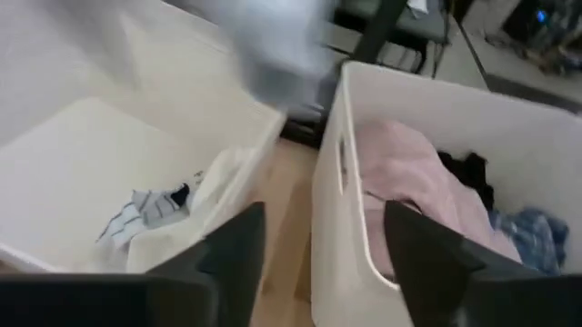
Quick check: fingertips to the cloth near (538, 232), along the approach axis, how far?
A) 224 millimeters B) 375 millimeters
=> A) 224 millimeters
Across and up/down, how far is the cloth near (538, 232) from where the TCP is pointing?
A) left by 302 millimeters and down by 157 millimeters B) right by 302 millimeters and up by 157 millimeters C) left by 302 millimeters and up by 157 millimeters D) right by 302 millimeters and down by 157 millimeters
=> D) right by 302 millimeters and down by 157 millimeters
